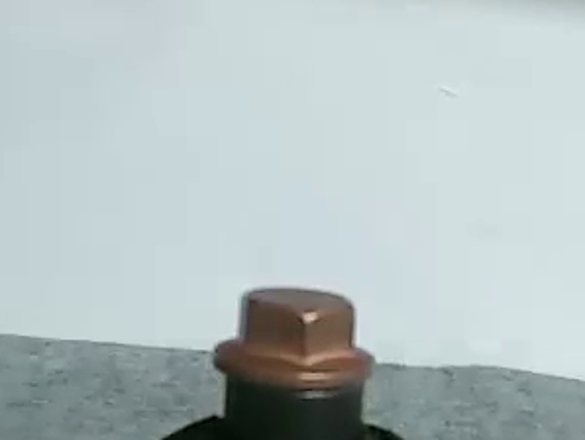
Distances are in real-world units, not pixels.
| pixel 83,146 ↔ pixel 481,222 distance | 208 mm. |
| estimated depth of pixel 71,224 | 463 mm. |
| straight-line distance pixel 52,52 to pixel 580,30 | 256 mm. |
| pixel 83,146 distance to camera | 450 mm. |
